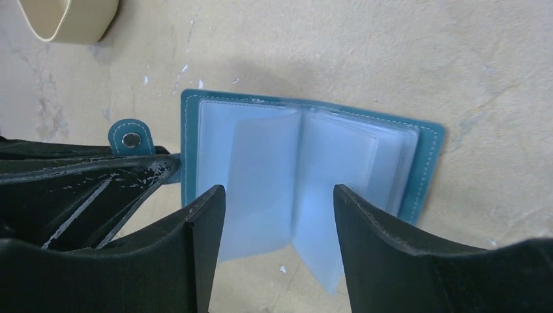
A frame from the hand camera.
How far do you reckon the surface at (493, 137) is from the surface at (484, 208)?
Between the surface at (493, 137) and the surface at (484, 208), the distance is 38 mm.
Work out how far the surface at (14, 198) is from the camera's viewpoint.
The depth at the surface at (14, 198) is 129 mm.
What's the camera's distance to the surface at (3, 173)?
In camera coordinates, the surface at (3, 173) has a depth of 122 mm.
Between the surface at (493, 137) and the surface at (319, 132), which is further from where the shot was taken?
Between the surface at (319, 132) and the surface at (493, 137), the one lying at greater depth is the surface at (319, 132).
Can you tell how far the surface at (342, 251) is from the camera?
The depth at the surface at (342, 251) is 128 mm.
Where along the depth axis is the surface at (484, 208), counting from the camera?
The depth of the surface at (484, 208) is 148 mm.
What's the range from the camera to the surface at (103, 185)?
The range from the camera to the surface at (103, 185) is 150 mm.
